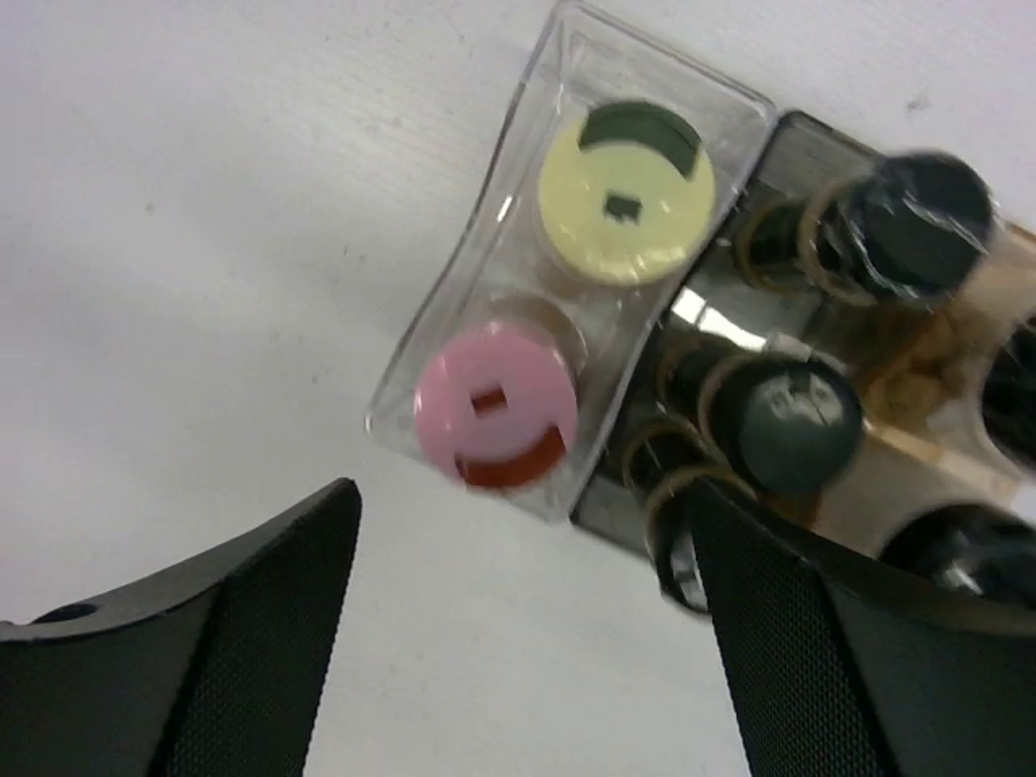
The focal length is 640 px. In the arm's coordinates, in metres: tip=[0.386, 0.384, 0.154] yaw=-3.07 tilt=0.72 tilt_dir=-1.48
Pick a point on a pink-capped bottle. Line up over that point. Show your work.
Pink-capped bottle: at (497, 407)
Going straight down, the gripper lands at: (527, 446)
Gap right in the picture ~ -0.008 m
Gap up in the picture ~ 0.012 m
Picture right, in the arm's axes = (cos(yaw), sin(yaw)) = (cos(-3.07), sin(-3.07)) = (-0.997, -0.072)
Picture up, in the arm's axes = (-sin(yaw), cos(yaw)) = (0.072, -0.997)
Move = gap right * picture right + gap up * picture up = -0.008 * (-0.997, -0.072) + 0.012 * (0.072, -0.997) = (0.009, -0.011) m
Goal = tip + move = (0.386, 0.384) + (0.009, -0.011) = (0.395, 0.373) m
Length of the move = sqrt(0.009**2 + (-0.011)**2) = 0.014 m
Lined up before the move (within 0.02 m)? 0.014 < 0.02, so yes
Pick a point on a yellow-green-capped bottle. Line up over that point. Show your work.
Yellow-green-capped bottle: at (627, 193)
Going straight down, the gripper lands at: (527, 446)
Gap right in the picture ~ 0.026 m
Gap up in the picture ~ 0.068 m
Picture right, in the arm's axes = (cos(yaw), sin(yaw)) = (cos(-3.07), sin(-3.07)) = (-0.997, -0.072)
Picture up, in the arm's axes = (-sin(yaw), cos(yaw)) = (0.072, -0.997)
Move = gap right * picture right + gap up * picture up = 0.026 * (-0.997, -0.072) + 0.068 * (0.072, -0.997) = (-0.021, -0.070) m
Goal = tip + move = (0.386, 0.384) + (-0.021, -0.070) = (0.365, 0.314) m
Length of the move = sqrt((-0.021)**2 + (-0.070)**2) = 0.073 m
Lined up before the move (within 0.02 m)? 0.073 >= 0.02, so no
